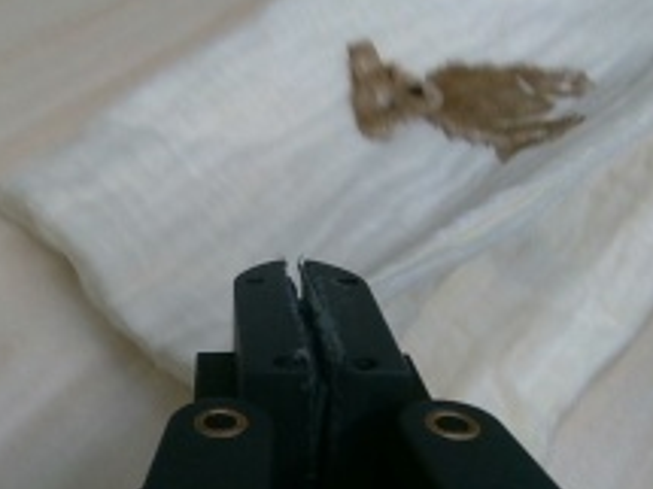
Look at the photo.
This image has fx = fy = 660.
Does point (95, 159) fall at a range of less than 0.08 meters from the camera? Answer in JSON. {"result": false}
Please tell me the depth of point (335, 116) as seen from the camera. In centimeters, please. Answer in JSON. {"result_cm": 21.5}
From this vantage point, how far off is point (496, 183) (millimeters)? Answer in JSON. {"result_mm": 208}
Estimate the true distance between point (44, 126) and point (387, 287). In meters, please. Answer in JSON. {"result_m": 0.111}
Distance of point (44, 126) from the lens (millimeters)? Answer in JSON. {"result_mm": 189}
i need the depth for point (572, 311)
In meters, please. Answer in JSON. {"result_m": 0.195}
